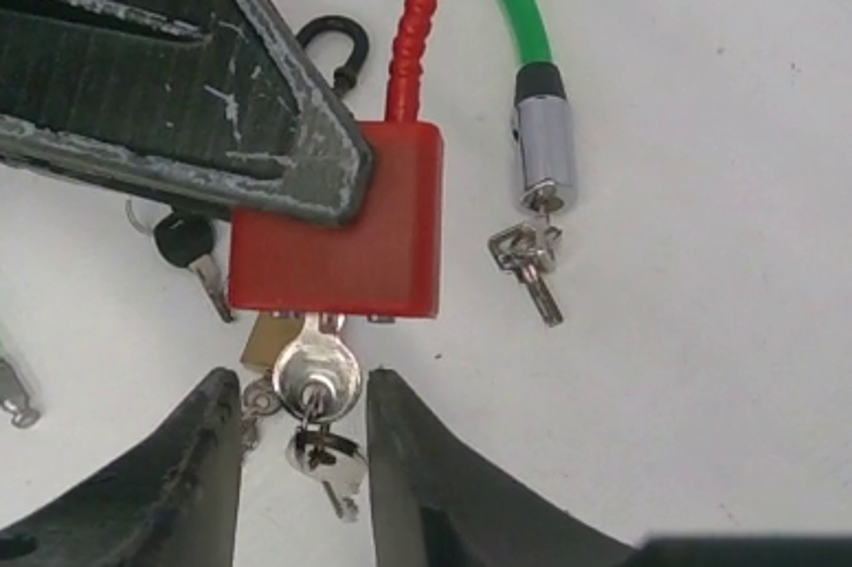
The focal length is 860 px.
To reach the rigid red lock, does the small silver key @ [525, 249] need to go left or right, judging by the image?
left
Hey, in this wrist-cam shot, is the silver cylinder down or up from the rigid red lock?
up
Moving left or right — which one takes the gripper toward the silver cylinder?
right
